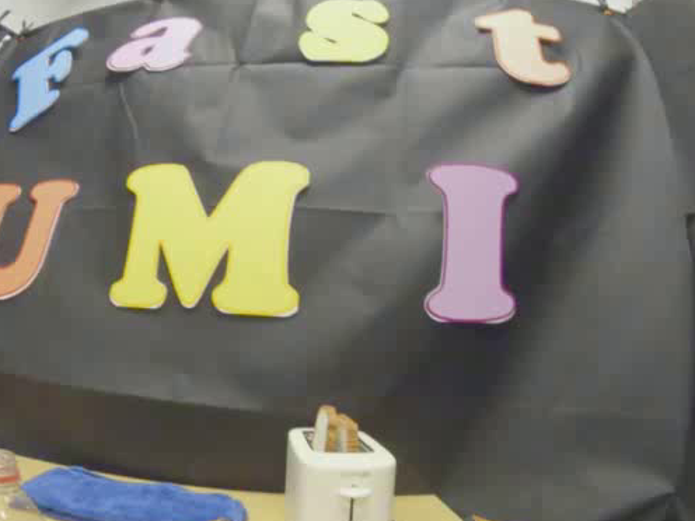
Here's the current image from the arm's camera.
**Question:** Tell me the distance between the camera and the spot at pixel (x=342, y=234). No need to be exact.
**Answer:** 78 cm

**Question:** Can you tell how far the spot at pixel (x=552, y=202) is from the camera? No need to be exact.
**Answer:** 75 cm

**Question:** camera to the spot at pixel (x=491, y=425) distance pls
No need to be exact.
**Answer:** 67 cm

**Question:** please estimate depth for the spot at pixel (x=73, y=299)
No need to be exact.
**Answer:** 78 cm

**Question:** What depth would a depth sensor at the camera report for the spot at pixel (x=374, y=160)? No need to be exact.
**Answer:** 83 cm

